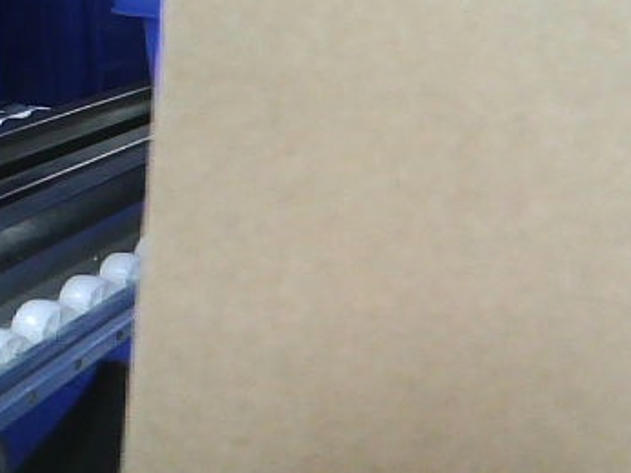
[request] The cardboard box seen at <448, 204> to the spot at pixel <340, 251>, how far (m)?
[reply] Just about 0.011m.
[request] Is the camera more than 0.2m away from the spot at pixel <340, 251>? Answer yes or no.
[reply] No
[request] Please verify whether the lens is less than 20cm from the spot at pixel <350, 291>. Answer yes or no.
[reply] Yes
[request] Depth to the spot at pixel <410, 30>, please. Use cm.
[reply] That's 8.0cm.
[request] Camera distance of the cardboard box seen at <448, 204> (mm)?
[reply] Maybe 81mm.
